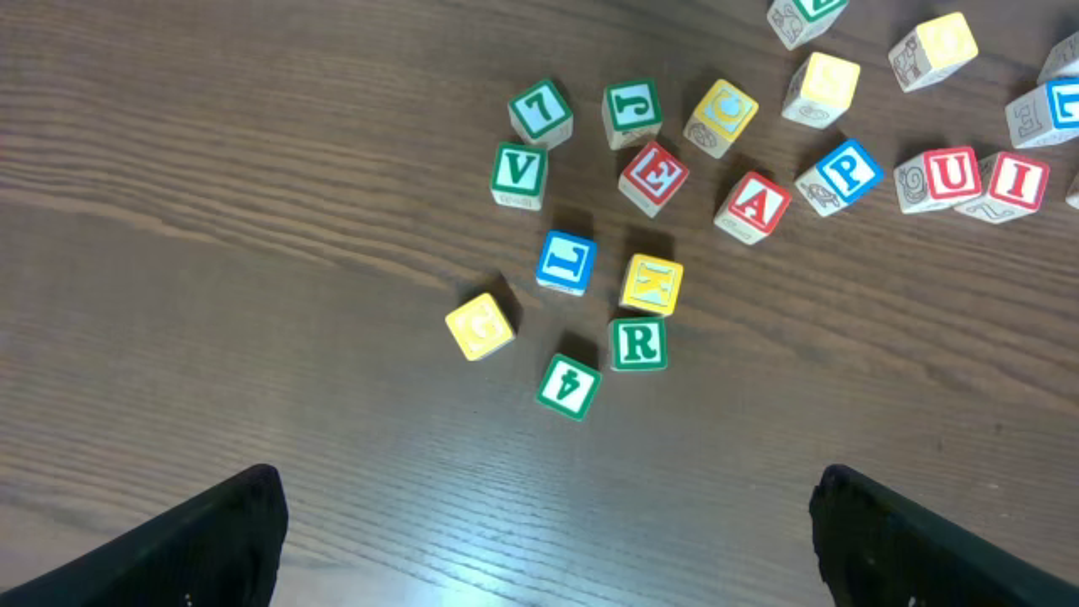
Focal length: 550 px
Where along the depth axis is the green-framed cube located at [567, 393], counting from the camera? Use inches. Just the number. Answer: 12.4
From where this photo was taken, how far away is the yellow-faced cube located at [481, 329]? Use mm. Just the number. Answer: 319
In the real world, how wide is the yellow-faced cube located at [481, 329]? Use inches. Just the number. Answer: 1.2
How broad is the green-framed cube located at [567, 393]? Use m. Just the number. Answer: 0.031
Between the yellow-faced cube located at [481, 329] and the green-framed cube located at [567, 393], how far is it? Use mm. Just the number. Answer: 62
